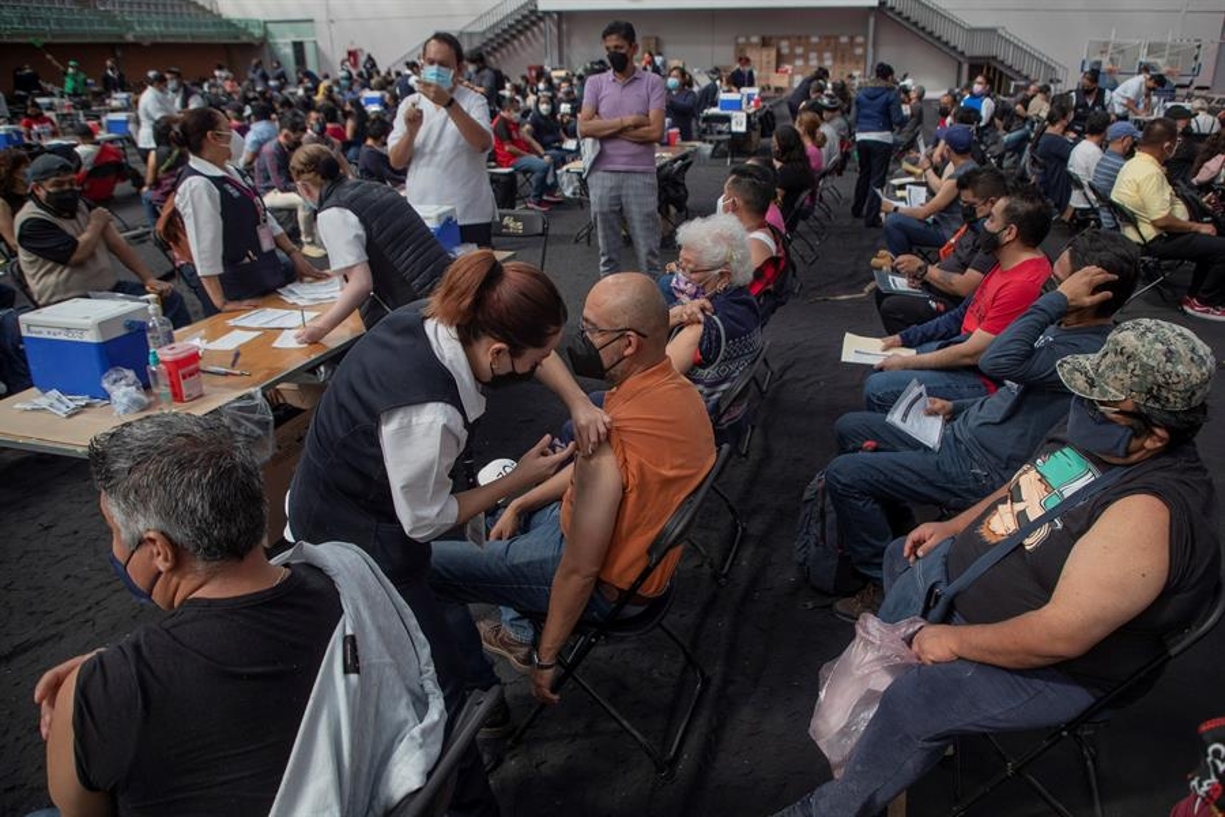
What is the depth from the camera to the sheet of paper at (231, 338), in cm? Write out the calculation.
Opposite edges: (201, 346), (261, 333)
True size parallel to the image plane ≈ 25.6 cm
Apparent size = sqrt((261 - 201)^2 + (346 - 333)^2) = 61 px
Focal length ≈ 830 px
Depth = focal length * true size / apparent size = 830 * 25.6 / 61 = 348.3 cm
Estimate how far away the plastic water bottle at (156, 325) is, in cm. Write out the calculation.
Opposite edges: (155, 294), (160, 349)
True size parallel to the image plane ≈ 20.1 cm
Apparent size = sqrt((160 - 155)^2 + (349 - 294)^2) = 55 px
Depth = focal length * true size / apparent size = 830 * 20.1 / 55 = 303.3 cm
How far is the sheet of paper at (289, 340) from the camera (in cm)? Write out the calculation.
Opposite edges: (272, 345), (306, 345)
True size parallel to the image plane ≈ 14.3 cm
Apparent size = 306 - 272 = 34 px
Depth = focal length * true size / apparent size = 830 * 14.3 / 34 = 349.1 cm
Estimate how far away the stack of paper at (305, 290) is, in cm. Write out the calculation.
Opposite edges: (279, 295), (340, 289)
True size parallel to the image plane ≈ 30.1 cm
Apparent size = sqrt((340 - 279)^2 + (295 - 289)^2) = 61 px
Depth = focal length * true size / apparent size = 830 * 30.1 / 61 = 409.6 cm
